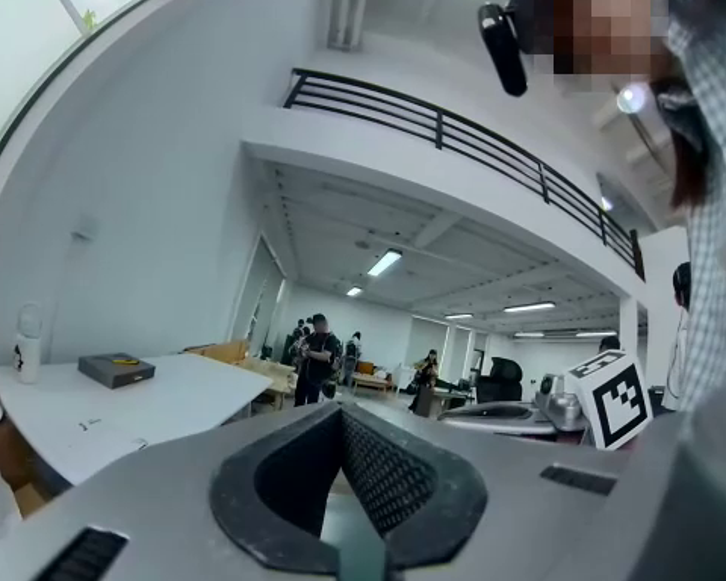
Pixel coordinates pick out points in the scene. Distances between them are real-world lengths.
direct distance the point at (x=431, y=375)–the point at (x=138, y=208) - 5.282 metres.
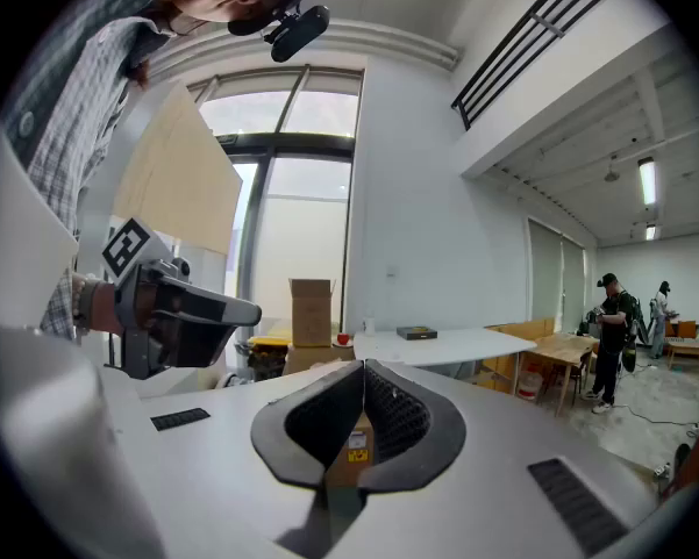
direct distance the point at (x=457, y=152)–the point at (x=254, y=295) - 2.759 metres.
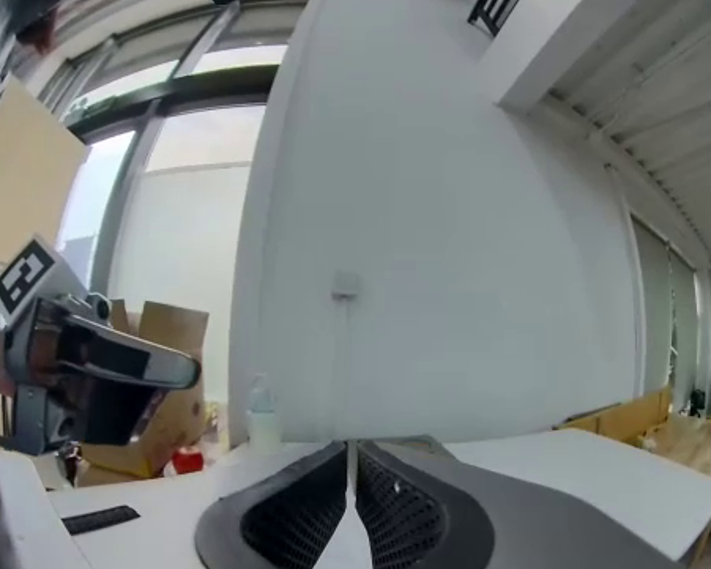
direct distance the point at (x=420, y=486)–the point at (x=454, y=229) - 0.961 metres.
